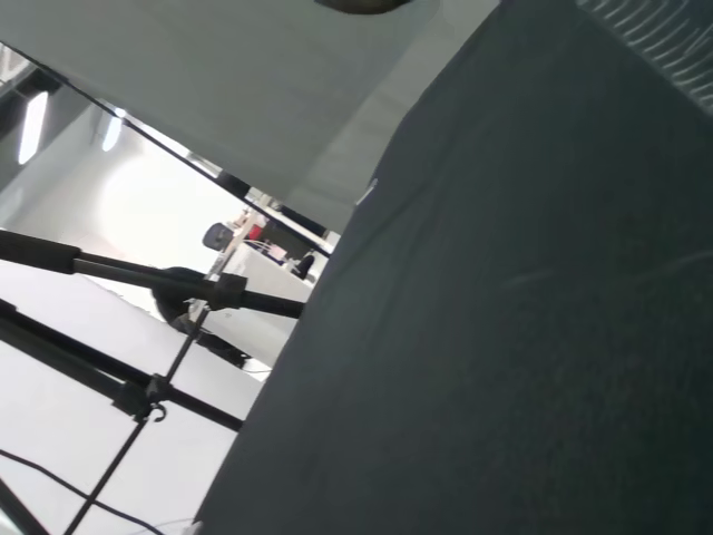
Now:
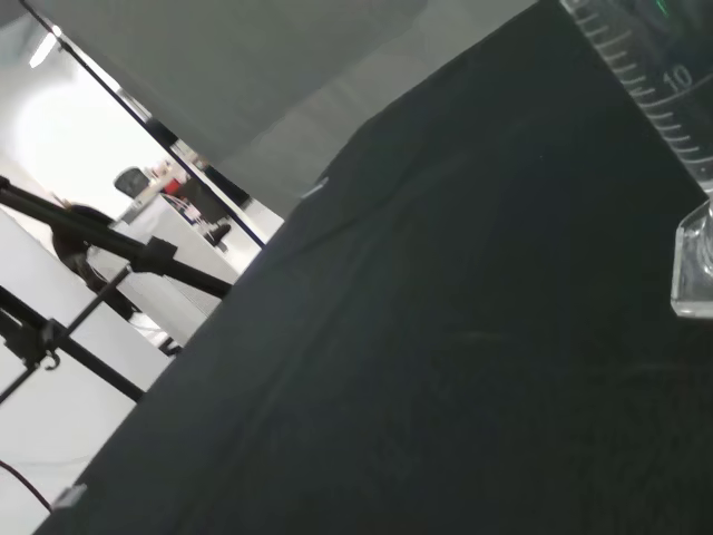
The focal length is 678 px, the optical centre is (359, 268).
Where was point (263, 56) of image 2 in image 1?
[304, 83]
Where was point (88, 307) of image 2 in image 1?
[181, 350]
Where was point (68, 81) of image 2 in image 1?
[139, 157]
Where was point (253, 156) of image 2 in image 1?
[317, 182]
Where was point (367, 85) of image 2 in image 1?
[409, 84]
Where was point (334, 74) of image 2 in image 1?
[375, 82]
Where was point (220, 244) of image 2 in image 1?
[307, 276]
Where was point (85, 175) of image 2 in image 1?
[173, 240]
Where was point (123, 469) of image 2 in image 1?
[230, 498]
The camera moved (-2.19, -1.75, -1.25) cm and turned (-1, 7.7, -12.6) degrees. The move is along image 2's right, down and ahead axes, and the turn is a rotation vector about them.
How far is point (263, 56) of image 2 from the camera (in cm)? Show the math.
Match in image 1: (304, 83)
Lens distortion: small
Without the rotation = (304, 83) rotated by (1, -7.7, 12.6) degrees = (255, 49)
Disparity in x = 255 − 263 = -8 px, too small to triangulate
Estimated depth ≈ 190.8 cm
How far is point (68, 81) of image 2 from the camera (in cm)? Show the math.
Match in image 1: (139, 157)
Lens distortion: small
Without the rotation = (139, 157) rotated by (1, -7.7, 12.6) degrees = (66, 80)
Disparity in x = 66 − 68 = -2 px, too small to triangulate
Estimated depth ≈ 725.8 cm
